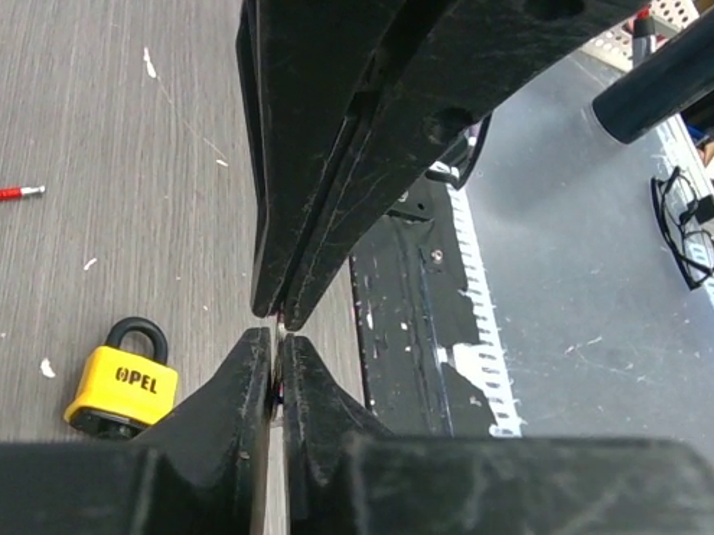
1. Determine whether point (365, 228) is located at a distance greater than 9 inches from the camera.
No
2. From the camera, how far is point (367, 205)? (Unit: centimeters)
Around 13.1 centimeters
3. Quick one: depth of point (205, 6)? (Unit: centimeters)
Around 48.4 centimeters
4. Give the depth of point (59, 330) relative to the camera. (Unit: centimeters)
Around 30.7 centimeters
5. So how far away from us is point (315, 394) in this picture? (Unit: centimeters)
Around 10.1 centimeters
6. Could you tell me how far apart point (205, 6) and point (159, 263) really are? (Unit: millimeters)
Around 241 millimeters
